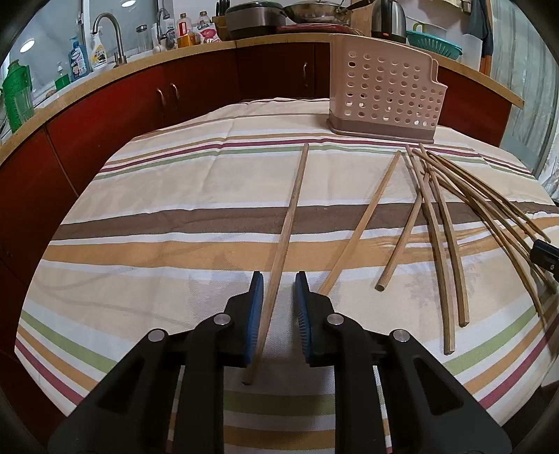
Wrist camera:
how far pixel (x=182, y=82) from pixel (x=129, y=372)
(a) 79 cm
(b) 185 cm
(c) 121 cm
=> a
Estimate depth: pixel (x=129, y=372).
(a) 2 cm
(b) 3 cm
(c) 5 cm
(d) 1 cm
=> c
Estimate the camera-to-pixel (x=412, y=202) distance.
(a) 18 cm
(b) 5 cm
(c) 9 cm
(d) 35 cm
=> a
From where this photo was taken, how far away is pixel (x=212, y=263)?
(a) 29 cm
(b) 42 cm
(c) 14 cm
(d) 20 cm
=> c
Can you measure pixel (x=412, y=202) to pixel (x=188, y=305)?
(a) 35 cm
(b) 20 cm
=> b
